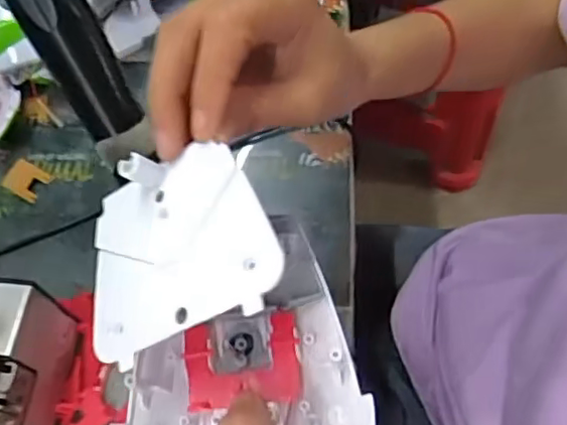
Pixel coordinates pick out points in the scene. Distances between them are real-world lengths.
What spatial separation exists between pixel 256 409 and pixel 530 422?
0.193m

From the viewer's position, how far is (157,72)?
0.220 meters

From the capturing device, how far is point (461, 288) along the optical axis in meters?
0.506

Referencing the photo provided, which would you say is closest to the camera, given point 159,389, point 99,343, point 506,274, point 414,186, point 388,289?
point 99,343

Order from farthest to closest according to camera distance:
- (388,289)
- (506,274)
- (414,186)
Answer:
(414,186), (388,289), (506,274)

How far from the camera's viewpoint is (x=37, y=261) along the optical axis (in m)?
0.417

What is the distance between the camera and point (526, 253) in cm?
51.4

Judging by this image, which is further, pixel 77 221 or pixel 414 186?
pixel 414 186

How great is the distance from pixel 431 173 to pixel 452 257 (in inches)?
27.83

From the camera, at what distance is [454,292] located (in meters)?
0.507

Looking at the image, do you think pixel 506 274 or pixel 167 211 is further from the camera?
pixel 506 274

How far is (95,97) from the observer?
1.129 feet

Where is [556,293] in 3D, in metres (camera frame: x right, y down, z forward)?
(0.164, 0.049, 0.378)

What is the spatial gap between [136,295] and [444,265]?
1.229 feet

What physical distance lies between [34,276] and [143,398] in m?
0.196

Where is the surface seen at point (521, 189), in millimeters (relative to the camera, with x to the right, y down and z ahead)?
(464, -44, 1225)

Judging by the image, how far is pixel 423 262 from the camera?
56.6 cm

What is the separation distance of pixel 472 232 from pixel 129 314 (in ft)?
1.404

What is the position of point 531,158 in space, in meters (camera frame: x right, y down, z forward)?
(0.471, -0.102, 1.194)

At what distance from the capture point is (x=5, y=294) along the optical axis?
0.323 metres

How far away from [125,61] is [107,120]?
158 millimetres

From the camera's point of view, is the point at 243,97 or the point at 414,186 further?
the point at 414,186

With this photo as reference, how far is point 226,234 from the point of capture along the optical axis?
0.210 metres
